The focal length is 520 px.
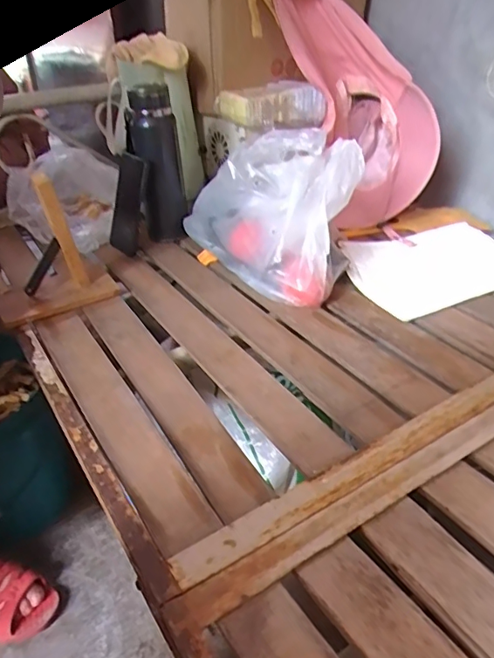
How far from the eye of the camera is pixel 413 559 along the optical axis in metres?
0.431

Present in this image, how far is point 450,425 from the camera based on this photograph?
0.564m

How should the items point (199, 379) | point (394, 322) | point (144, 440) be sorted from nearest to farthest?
point (144, 440)
point (394, 322)
point (199, 379)

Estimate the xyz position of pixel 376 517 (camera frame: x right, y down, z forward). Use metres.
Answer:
(0.116, 0.169, 0.468)

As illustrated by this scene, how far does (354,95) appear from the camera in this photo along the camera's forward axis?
3.602ft

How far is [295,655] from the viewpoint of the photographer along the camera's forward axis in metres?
0.373

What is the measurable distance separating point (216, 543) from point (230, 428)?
388 millimetres

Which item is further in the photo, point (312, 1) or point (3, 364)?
point (312, 1)

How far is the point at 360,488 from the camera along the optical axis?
498 millimetres

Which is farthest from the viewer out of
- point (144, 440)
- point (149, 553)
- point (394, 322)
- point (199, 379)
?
point (199, 379)

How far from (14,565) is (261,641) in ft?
1.829

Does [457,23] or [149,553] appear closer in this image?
[149,553]

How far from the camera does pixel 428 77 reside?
3.527ft

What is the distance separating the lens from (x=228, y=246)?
843 millimetres

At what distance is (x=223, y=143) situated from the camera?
112.5cm

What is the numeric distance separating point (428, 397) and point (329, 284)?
21.7cm

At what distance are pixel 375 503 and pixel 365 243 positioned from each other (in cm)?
53.6

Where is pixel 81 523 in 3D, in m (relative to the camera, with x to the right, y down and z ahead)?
(-0.282, 0.332, 0.892)

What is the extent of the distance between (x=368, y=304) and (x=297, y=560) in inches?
16.87

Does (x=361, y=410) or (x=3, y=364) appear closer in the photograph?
(x=361, y=410)

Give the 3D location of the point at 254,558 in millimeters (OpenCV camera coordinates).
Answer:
(6, 194, 441)

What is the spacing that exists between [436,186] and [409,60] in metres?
0.267

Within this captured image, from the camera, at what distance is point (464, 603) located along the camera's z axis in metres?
0.396
